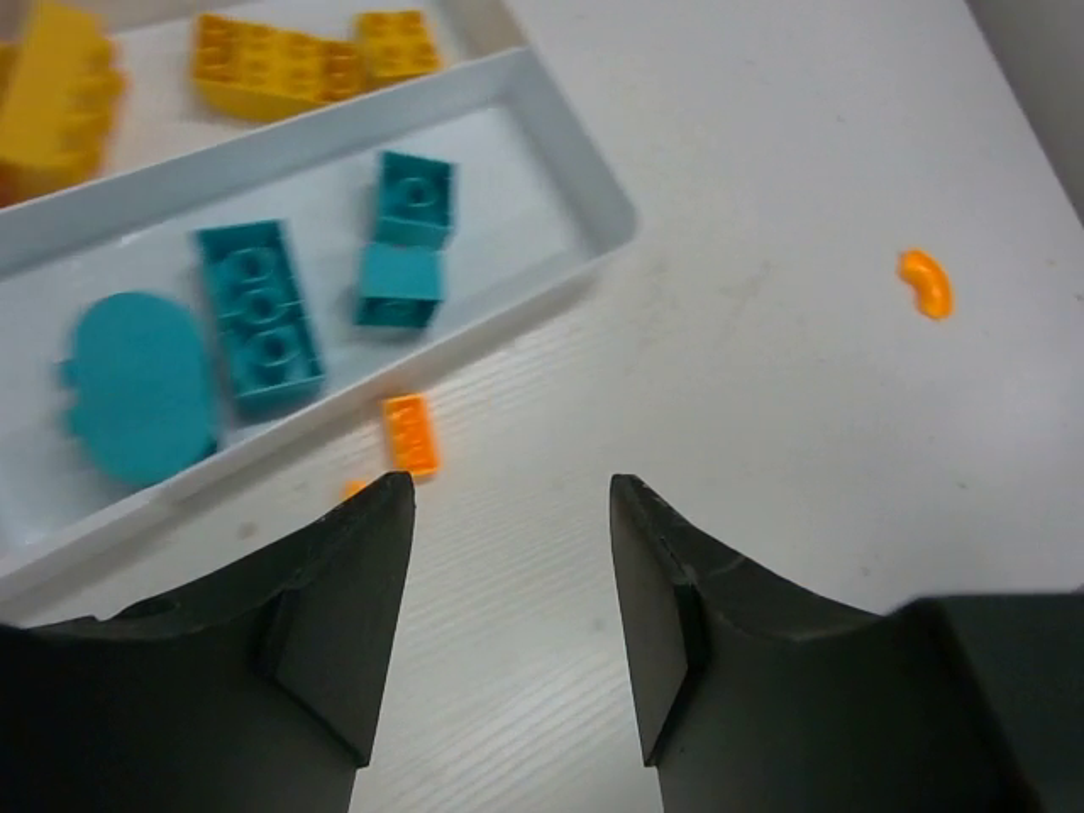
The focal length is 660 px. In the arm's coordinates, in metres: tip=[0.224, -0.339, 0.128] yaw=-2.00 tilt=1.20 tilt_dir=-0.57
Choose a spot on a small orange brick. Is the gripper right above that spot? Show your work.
Small orange brick: pixel (409, 432)
Where the gripper would land: (429, 540)
Error right in the image ≈ -0.011 m
Error up in the image ≈ 0.040 m
Image right, in the arm's axes = (cos(yaw), sin(yaw)) = (cos(-2.00), sin(-2.00)) = (-0.416, -0.909)
Image up, in the arm's axes = (-sin(yaw), cos(yaw)) = (0.909, -0.416)
Move = error right × image right + error up × image up = -0.011 × (-0.416, -0.909) + 0.040 × (0.909, -0.416) = (0.041, -0.007) m
Goal = tip + move = (0.224, -0.339) + (0.041, -0.007) = (0.265, -0.346) m
Distance to move = √(0.041² + (-0.007)²) = 0.042 m
Lined up (within 0.02 m)? 0.042 ≥ 0.02, so no
